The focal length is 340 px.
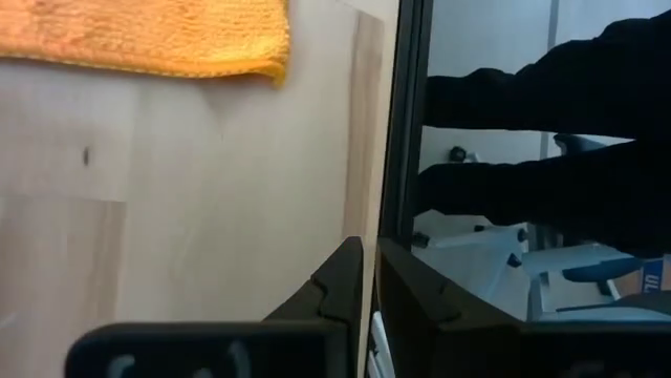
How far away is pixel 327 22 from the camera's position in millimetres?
135

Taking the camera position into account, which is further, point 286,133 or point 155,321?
point 286,133

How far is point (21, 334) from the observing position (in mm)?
91

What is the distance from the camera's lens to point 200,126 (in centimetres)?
11.2

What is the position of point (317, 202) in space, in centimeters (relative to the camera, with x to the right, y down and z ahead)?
(-0.8, 0.4, 13.7)

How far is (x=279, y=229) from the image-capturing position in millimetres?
129

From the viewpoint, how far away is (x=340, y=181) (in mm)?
142

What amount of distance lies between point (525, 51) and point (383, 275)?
1.721m

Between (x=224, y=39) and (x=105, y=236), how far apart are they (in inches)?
2.87

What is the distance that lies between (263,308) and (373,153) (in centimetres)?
7.8

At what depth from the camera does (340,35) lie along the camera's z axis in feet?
0.454

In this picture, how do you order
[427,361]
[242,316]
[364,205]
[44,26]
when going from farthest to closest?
[364,205]
[242,316]
[44,26]
[427,361]

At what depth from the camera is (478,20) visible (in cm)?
129.5

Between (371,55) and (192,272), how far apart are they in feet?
0.369

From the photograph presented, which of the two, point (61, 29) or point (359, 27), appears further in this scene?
point (359, 27)

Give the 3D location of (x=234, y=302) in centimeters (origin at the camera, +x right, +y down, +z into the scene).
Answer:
(-3.7, 4.0, 12.2)

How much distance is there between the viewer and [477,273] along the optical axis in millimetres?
1303

